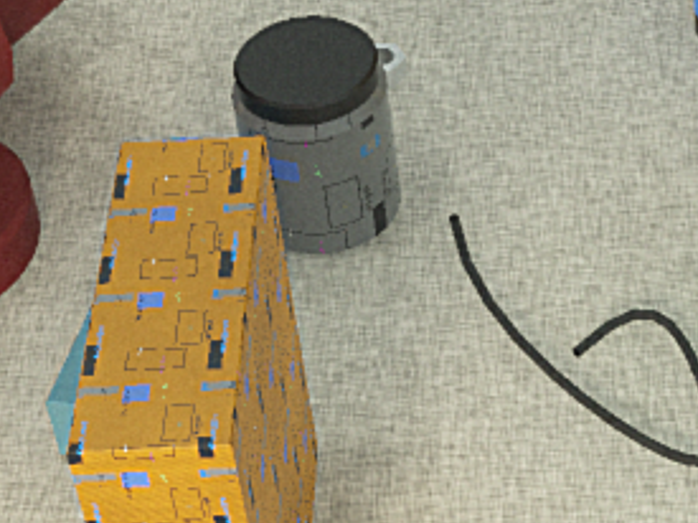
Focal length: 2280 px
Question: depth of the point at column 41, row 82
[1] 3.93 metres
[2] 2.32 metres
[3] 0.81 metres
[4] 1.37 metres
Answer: [4]

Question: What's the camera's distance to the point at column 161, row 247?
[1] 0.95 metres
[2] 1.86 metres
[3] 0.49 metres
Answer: [1]

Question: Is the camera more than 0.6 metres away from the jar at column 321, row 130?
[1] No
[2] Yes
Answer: [2]

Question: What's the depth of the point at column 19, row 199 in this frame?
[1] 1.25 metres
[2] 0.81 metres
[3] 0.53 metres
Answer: [1]

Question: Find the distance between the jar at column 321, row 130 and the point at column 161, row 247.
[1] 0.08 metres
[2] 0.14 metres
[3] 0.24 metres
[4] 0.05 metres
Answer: [3]

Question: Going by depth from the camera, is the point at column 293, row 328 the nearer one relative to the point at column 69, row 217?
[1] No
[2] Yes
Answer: [2]

